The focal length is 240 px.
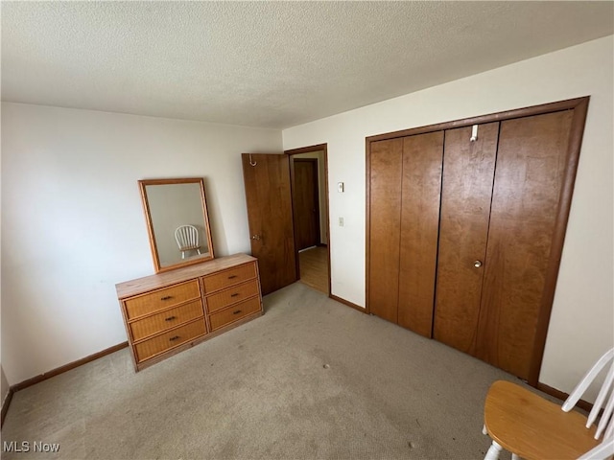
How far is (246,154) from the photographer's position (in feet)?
9.57

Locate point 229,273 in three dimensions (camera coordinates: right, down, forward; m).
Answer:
(-0.84, 0.47, 2.58)

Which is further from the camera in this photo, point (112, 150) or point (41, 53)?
point (112, 150)

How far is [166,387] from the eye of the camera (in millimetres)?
1901

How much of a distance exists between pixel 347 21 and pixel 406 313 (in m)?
2.43

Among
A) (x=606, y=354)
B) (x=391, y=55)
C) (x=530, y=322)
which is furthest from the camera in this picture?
(x=530, y=322)

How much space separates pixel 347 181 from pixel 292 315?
1.69m

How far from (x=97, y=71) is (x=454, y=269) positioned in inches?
113

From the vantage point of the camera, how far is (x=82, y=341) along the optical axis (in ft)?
7.26

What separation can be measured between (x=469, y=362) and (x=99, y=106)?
12.4 ft

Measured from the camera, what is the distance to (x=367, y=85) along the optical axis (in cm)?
184

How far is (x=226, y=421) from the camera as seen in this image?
161 centimetres

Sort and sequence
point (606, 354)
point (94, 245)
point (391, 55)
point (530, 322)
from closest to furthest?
point (606, 354), point (391, 55), point (530, 322), point (94, 245)

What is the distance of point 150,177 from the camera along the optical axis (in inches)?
94.4

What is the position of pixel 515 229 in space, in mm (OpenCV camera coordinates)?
(1477, -3, 1690)

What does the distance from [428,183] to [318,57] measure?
1.33m

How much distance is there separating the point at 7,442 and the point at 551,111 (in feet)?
13.2

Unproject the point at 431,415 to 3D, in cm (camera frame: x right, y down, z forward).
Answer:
(83, 124, 160)

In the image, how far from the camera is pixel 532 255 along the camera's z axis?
165 centimetres

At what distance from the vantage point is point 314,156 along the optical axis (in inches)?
208

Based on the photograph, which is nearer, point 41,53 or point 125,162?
point 41,53

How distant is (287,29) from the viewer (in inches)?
43.3

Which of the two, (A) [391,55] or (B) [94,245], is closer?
(A) [391,55]
